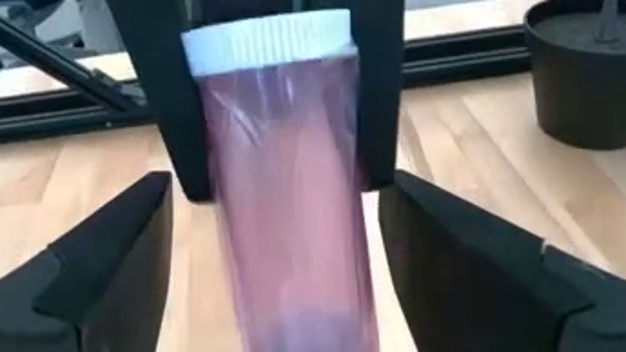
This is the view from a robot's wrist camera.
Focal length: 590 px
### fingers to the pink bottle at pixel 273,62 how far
Around 0.035 metres, I'd say.

